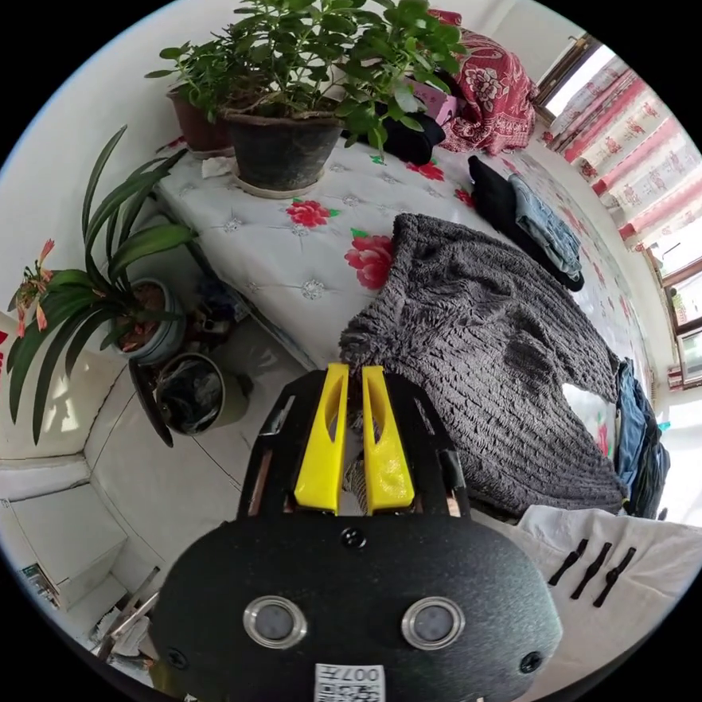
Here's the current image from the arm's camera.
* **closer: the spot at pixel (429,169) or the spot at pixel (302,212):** The spot at pixel (302,212)
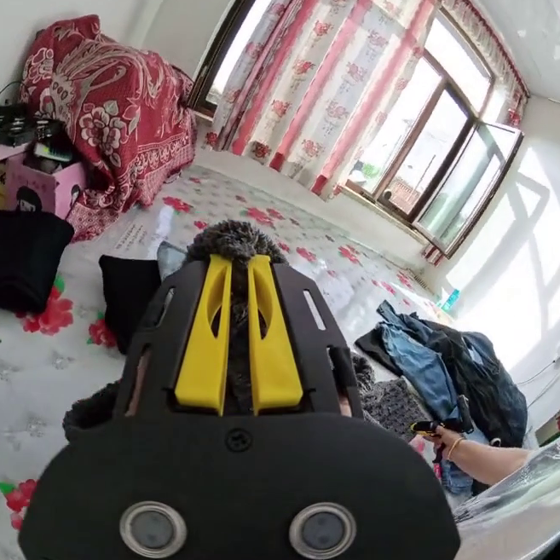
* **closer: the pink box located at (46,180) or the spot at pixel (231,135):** The pink box located at (46,180)
